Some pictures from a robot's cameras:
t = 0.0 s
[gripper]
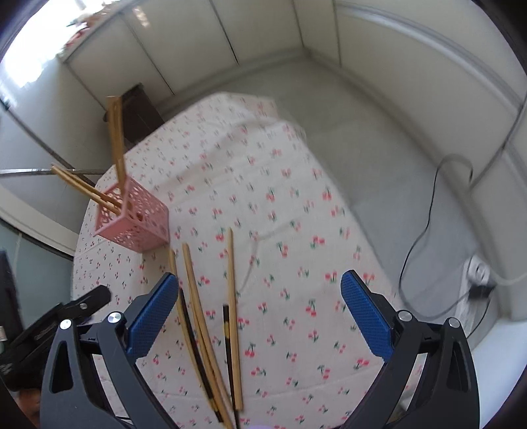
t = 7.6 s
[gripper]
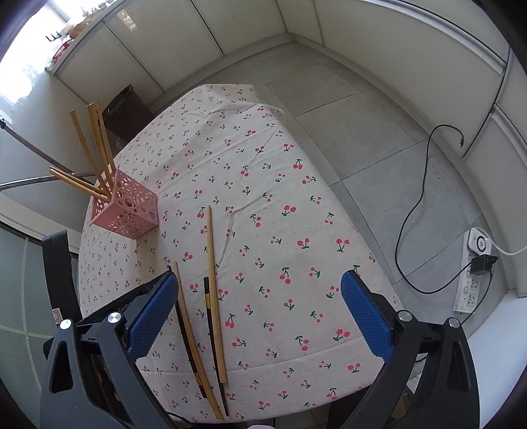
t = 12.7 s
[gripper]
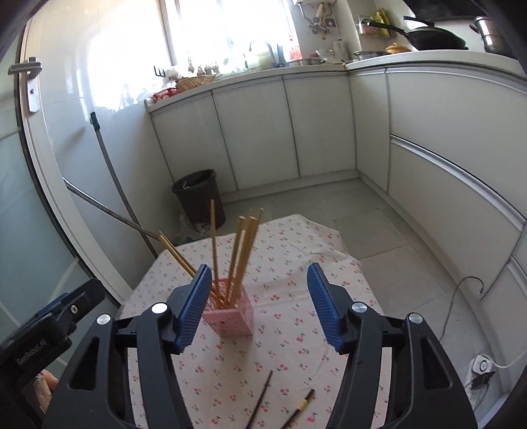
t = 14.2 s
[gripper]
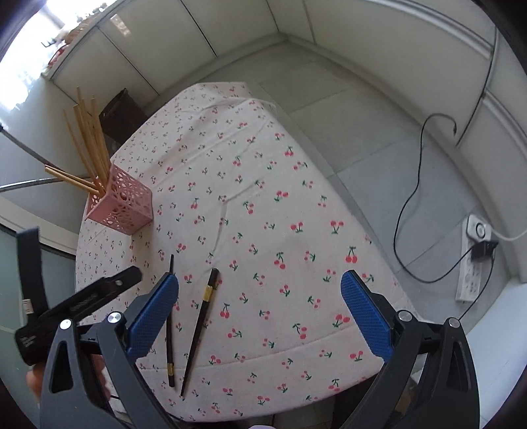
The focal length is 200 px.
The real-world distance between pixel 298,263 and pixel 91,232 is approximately 50.6 cm.
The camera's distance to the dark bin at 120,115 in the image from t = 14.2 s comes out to 69.8 cm.
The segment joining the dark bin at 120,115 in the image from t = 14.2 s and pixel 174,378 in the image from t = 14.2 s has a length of 101.5 cm.
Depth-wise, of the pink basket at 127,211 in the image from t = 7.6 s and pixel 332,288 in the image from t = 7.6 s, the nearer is pixel 332,288 in the image from t = 7.6 s.
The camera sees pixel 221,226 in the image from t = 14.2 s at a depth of 25.2 cm.
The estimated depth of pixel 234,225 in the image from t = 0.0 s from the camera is 26.9 cm.
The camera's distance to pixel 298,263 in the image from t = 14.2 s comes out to 20.5 cm.
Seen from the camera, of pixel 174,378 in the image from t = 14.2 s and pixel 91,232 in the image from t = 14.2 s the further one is pixel 91,232 in the image from t = 14.2 s.
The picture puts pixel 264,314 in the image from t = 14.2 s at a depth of 19.7 cm.
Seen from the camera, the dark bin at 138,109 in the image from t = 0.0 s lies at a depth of 70.8 cm.
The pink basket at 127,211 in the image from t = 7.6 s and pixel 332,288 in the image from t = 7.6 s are 28.6 cm apart.
